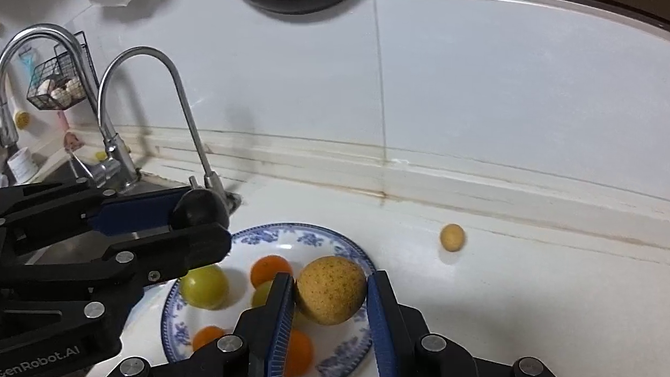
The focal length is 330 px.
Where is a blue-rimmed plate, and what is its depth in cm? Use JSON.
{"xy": [341, 347], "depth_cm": 25.1}
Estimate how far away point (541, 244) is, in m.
0.315
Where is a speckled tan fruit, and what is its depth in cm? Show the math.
Pixel: (332, 283)
Edges: (330, 256), (330, 325)
Apparent size = 325 - 256 = 69 px
True size ≈ 2.5 cm
Distance from the camera = focal length · true size / apparent size = 330 · 2.5 / 69 = 12.0 cm
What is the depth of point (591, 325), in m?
0.221
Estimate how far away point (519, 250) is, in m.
0.315
